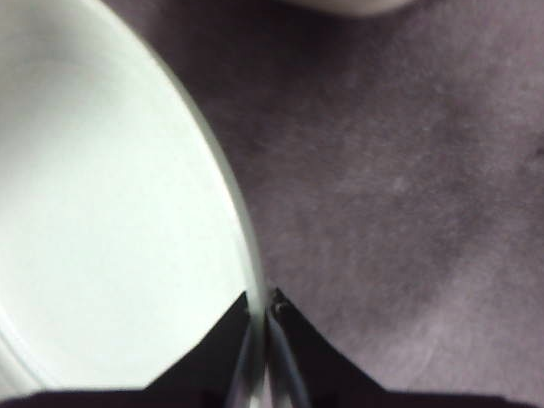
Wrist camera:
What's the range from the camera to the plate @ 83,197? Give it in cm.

~18.1 centimeters.

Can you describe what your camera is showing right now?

A close, blurry view of a smooth white dish on the left, dark gripper fingers at the bottom, a purplish-grey surface, and a bit of a pale object at the top edge.

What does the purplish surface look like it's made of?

Soft fabric, by the look of it

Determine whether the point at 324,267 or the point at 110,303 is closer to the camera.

The point at 110,303.

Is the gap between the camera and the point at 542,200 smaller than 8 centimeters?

No.

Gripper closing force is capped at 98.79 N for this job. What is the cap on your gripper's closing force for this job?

The closing force is capped at 98.79 N.

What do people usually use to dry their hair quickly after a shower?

A hair dryer

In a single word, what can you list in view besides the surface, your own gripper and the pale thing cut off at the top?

Dish

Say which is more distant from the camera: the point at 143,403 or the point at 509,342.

The point at 509,342.

